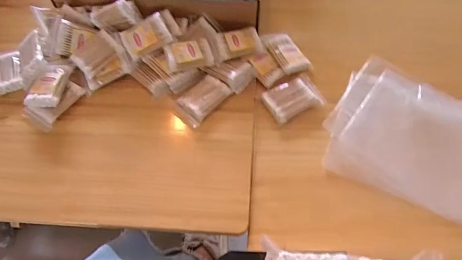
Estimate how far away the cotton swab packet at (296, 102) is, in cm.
59.9
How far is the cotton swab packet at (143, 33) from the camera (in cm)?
60.8
